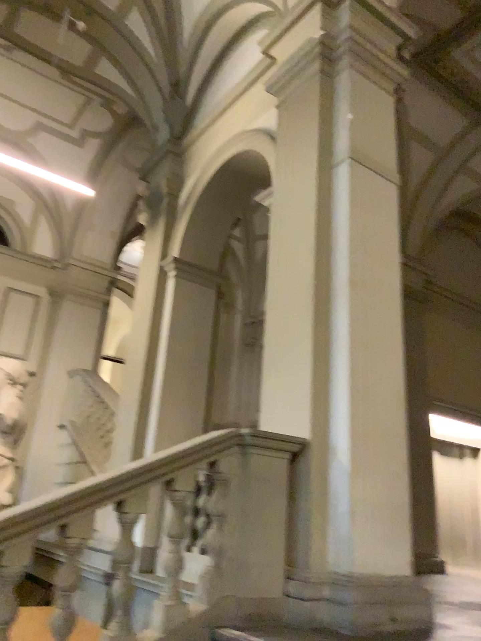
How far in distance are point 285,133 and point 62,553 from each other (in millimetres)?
3541

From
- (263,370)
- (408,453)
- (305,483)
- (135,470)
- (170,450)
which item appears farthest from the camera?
(263,370)

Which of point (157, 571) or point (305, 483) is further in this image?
point (305, 483)

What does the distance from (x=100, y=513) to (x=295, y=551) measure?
120 cm

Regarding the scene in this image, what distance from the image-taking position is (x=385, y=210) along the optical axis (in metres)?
4.12

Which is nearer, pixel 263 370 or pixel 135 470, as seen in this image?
pixel 135 470

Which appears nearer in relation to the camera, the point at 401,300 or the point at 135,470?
the point at 135,470

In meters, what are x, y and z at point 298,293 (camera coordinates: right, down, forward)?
(0.40, -0.18, 3.80)

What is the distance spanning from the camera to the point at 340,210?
3.87 meters

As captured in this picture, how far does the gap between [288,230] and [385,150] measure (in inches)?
40.6

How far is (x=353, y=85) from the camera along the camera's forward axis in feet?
14.2

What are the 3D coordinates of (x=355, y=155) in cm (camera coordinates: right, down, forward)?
(89, -127, 416)

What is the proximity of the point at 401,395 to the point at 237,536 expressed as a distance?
1.48 metres

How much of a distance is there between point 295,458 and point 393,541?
803 mm

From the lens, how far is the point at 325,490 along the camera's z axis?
10.7 feet

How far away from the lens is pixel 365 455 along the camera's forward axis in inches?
133

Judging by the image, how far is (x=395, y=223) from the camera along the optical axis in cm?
414

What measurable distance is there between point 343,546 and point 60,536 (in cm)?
160

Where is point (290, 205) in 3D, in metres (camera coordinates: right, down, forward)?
(0.38, -0.89, 4.19)

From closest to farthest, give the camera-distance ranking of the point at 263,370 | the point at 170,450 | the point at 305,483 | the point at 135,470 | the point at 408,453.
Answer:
the point at 135,470, the point at 170,450, the point at 305,483, the point at 408,453, the point at 263,370

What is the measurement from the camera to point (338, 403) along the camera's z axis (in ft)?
11.1

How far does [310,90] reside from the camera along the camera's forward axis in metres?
4.41

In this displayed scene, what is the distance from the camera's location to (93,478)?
263 cm
